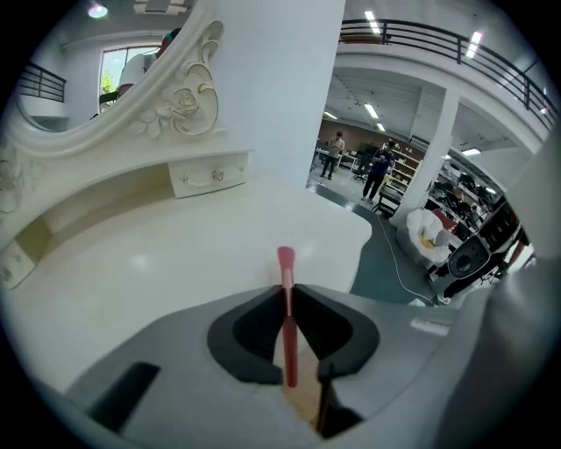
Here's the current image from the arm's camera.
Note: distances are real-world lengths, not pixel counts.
**Can you measure the point at (x=312, y=131) to the point at (x=351, y=227)?**
24.2 in

**which is nearer, the point at (x=351, y=227) or the point at (x=246, y=253)**
the point at (x=246, y=253)

**Next: the point at (x=289, y=194) or the point at (x=343, y=243), which is closer to the camera?**
the point at (x=343, y=243)

**Not the pixel distance, the real one: how far is the point at (x=246, y=253) from the point at (x=207, y=186)?**
7.2 in

**How far does the camera sit from the point at (x=207, y=186)?**
9.8 in

**How far away from the viewer does the point at (x=312, y=131) sit?**
24.1 in

**What's the straight distance from the point at (x=289, y=194) over to the point at (x=343, y=243)?**
6.9 in

**Compute the depth of the point at (x=182, y=241) in camera coordinates.**
6.1 in

